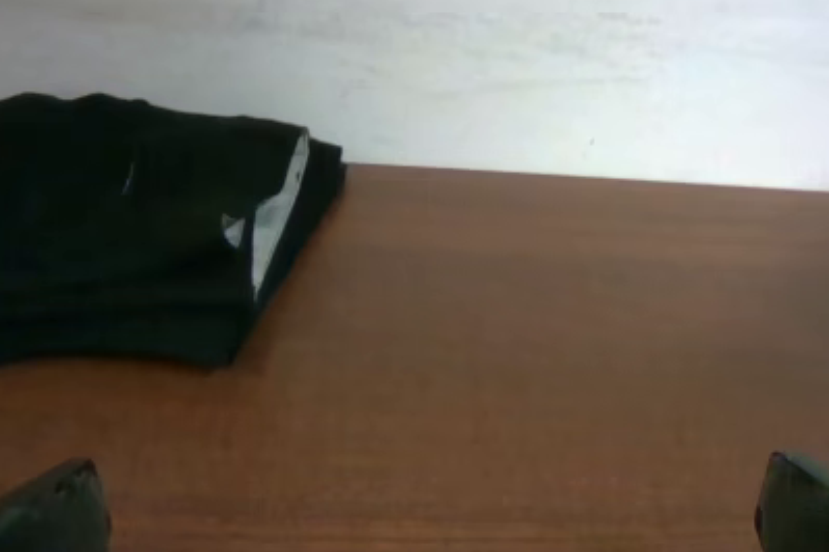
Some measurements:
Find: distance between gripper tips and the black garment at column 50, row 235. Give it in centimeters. 37.1cm
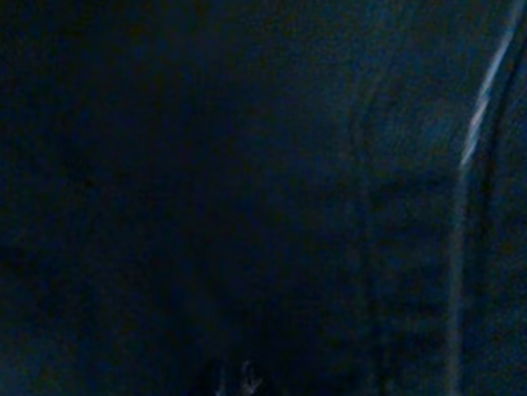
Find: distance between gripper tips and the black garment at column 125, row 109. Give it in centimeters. 13.2cm
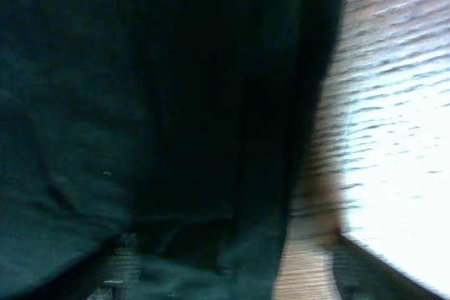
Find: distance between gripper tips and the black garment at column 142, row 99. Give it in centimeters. 5.8cm
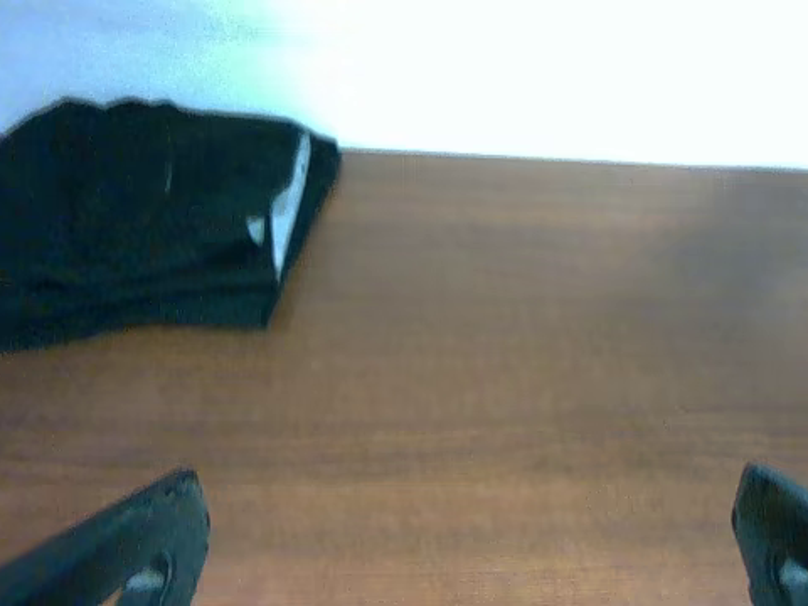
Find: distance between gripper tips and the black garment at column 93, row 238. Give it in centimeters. 43.5cm
